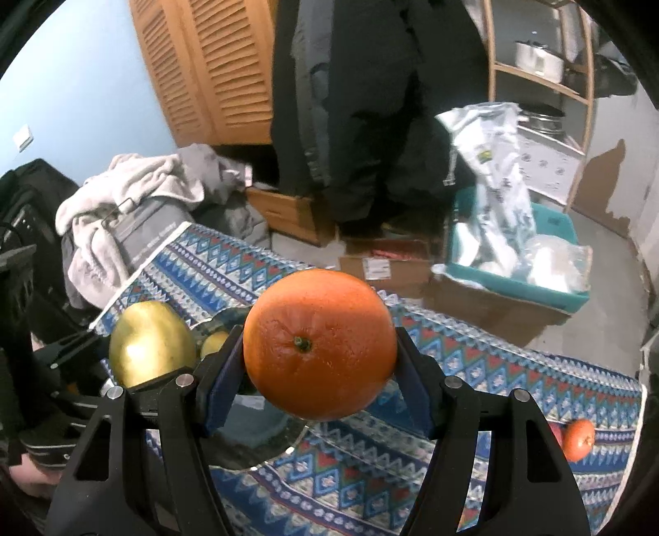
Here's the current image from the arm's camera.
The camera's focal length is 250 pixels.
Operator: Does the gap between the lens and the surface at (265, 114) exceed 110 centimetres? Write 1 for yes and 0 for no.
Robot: 0
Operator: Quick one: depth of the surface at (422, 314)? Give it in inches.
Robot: About 13.1 inches
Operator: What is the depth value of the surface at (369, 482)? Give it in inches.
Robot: About 8.3 inches
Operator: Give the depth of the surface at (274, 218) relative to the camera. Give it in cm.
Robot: About 100.4 centimetres
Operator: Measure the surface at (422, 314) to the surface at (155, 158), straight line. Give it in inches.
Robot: About 29.1 inches
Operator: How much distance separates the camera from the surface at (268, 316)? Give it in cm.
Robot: About 9.2 centimetres
